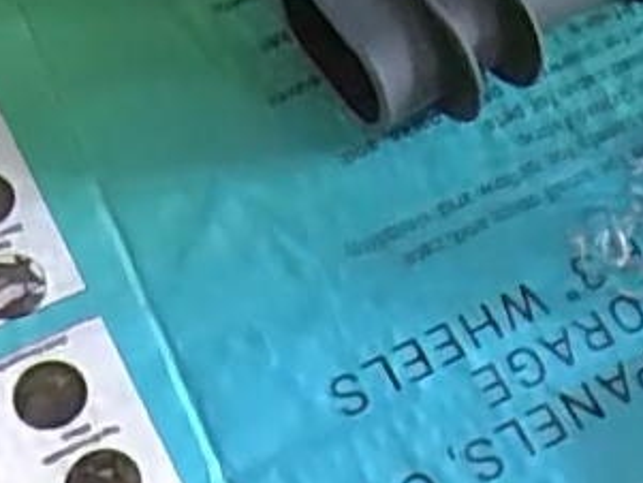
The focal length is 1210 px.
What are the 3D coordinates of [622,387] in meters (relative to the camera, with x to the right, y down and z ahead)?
(0.085, 0.041, 0.337)

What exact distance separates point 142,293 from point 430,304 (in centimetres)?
8.2

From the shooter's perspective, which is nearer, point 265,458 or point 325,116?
point 265,458

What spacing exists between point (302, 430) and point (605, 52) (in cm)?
16.0

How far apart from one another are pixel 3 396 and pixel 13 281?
1.29 inches

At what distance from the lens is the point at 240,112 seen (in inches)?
14.58

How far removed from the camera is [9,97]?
0.37m

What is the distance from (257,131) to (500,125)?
2.96 inches

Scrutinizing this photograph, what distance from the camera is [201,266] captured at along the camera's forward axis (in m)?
0.35

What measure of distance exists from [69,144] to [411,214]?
0.10m

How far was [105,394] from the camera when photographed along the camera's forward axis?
12.97 inches

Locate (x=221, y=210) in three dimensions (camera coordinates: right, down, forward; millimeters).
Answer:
(-29, -9, 357)

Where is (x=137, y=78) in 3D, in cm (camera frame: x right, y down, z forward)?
(-5.7, -5.1, 37.4)

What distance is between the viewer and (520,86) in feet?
1.22

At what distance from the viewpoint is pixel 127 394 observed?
1.079 feet

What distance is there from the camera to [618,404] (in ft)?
1.10

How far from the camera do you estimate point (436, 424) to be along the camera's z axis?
1.083 ft

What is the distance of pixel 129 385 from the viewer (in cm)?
33.1

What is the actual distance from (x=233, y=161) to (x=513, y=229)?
87 millimetres
